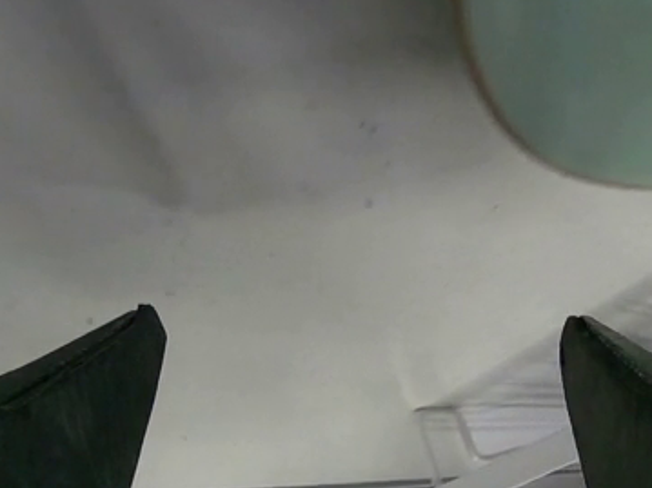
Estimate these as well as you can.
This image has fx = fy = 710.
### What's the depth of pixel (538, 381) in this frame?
38.3 centimeters

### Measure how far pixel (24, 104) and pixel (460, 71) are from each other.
8.6 centimeters

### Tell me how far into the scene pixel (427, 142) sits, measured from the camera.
17.1 centimeters

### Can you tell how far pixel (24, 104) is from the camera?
13.3 centimeters

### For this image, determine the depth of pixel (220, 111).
14.6 centimeters

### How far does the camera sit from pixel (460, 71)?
15.2 centimeters

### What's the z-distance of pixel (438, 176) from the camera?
18.5 centimeters

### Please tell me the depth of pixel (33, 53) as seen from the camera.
12.4 centimeters

